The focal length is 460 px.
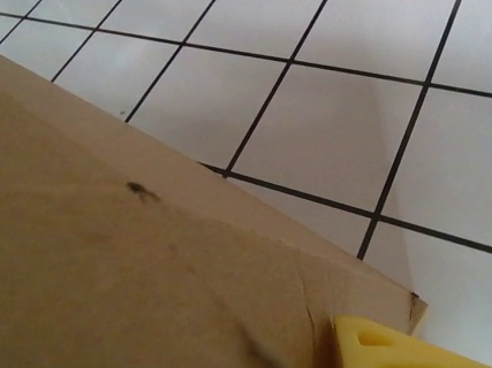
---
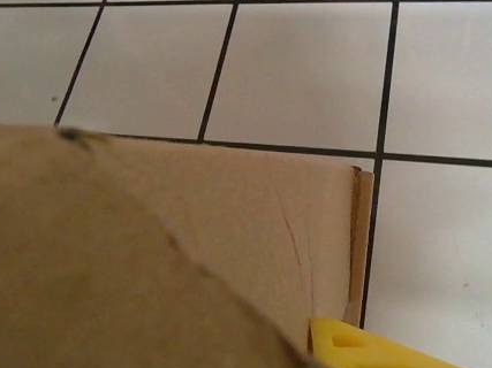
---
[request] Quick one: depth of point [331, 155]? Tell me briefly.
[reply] Somewhere near 23.4 cm.
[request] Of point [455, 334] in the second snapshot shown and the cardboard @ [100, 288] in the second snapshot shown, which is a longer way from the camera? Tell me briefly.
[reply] Point [455, 334] in the second snapshot shown is more distant.
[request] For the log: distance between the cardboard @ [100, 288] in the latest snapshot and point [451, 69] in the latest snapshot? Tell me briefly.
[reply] 23.2 cm or so.
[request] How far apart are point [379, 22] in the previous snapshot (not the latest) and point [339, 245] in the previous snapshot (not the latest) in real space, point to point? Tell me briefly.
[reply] It comes to 17.8 cm.
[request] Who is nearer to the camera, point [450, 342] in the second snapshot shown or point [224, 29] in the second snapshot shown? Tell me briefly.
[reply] That would be point [450, 342] in the second snapshot shown.
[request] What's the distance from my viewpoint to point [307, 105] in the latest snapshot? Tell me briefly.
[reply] 24.8 cm.
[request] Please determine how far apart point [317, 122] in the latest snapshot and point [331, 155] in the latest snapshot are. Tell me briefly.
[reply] About 2.1 cm.
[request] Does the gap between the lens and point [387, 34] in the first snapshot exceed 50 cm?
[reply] No.
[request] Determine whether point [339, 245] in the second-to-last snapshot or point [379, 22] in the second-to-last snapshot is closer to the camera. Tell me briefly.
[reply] I'd say point [339, 245] in the second-to-last snapshot.
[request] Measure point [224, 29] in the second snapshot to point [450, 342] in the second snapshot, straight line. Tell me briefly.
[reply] Close to 21.6 cm.
